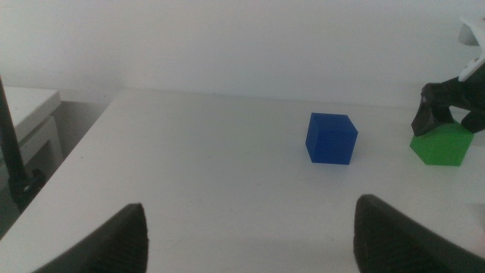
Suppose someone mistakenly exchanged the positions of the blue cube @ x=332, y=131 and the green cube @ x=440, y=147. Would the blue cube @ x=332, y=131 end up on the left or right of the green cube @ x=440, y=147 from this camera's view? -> right
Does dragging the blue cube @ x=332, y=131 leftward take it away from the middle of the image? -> no
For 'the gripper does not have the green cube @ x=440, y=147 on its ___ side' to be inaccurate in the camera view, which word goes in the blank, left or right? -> right
